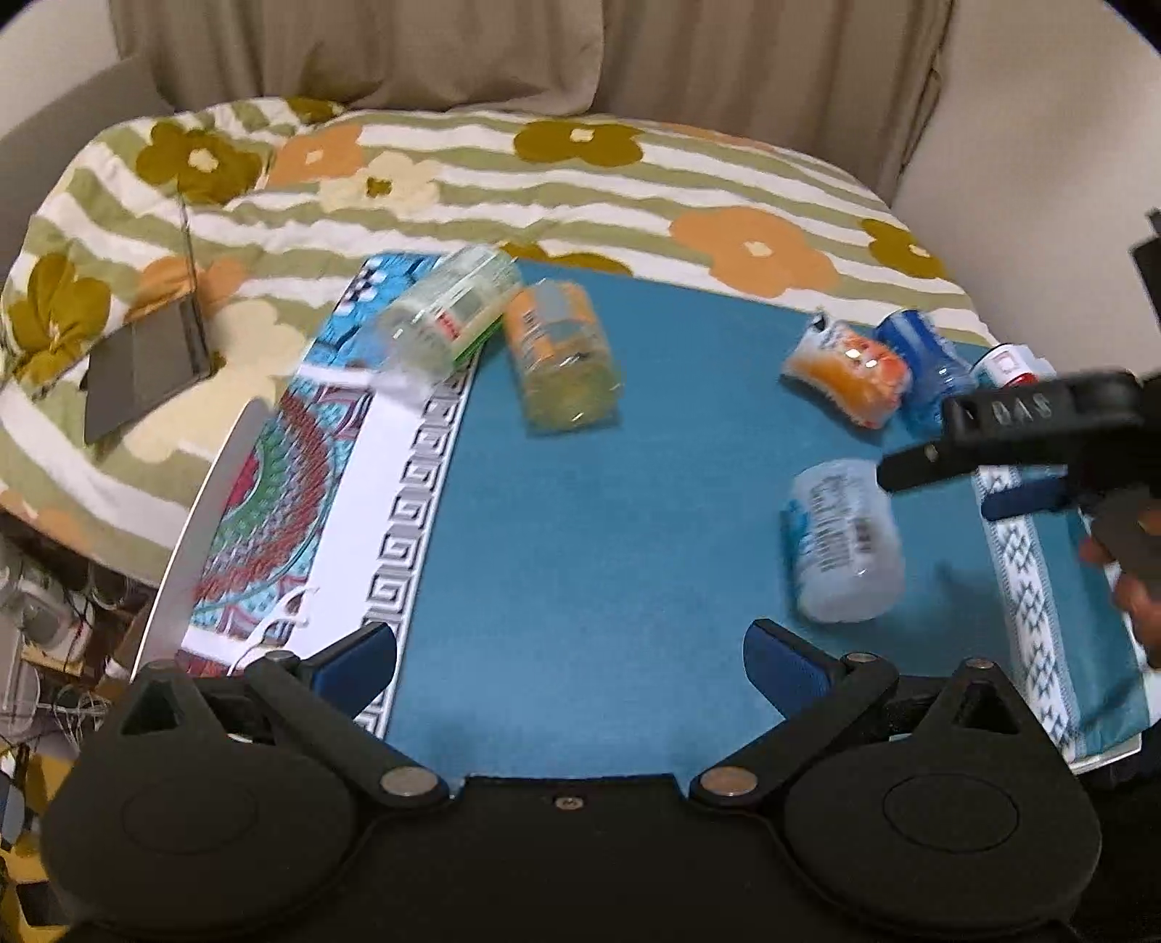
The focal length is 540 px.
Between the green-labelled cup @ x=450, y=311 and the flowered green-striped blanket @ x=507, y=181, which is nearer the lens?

The green-labelled cup.

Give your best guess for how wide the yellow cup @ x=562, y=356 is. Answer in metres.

0.055 m.

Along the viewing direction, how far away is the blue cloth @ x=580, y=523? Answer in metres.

0.302 m.

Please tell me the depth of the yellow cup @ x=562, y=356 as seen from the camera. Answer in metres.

0.289 m.

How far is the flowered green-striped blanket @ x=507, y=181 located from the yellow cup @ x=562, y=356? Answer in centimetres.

76.7 cm.

